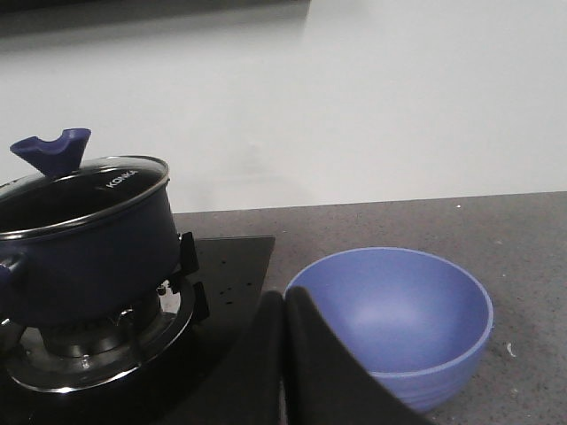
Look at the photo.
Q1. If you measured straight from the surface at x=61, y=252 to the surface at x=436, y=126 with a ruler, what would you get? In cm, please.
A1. About 50.3 centimeters, straight-line.

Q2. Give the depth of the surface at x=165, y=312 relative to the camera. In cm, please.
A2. Depth: 43.8 centimeters.

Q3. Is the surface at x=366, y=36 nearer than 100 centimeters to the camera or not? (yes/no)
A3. Yes.

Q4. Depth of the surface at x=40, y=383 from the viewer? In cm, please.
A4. It's 36.9 centimeters away.

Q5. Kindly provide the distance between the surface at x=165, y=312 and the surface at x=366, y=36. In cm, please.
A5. Approximately 42.2 centimeters.

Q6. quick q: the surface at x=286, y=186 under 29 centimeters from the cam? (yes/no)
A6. No.

